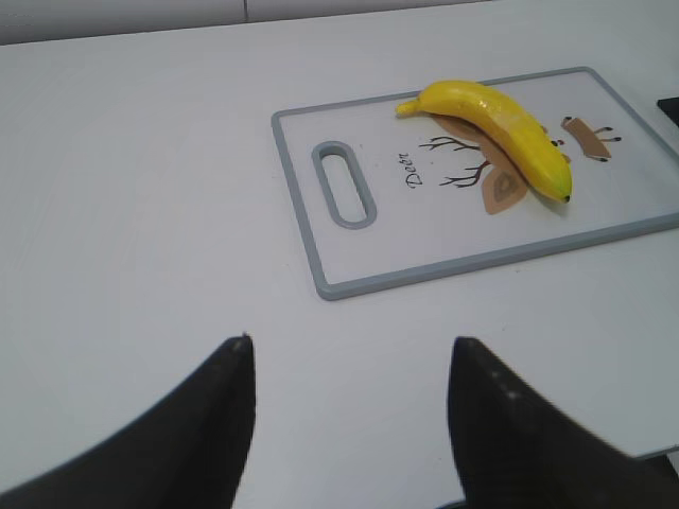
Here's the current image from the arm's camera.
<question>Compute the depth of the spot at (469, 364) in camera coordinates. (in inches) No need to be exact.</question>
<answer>4 in.</answer>
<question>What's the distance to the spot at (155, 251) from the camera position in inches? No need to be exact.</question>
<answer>17 in.</answer>
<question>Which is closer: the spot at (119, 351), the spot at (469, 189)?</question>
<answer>The spot at (119, 351).</answer>
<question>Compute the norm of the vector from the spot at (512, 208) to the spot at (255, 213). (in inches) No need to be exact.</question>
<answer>9 in.</answer>
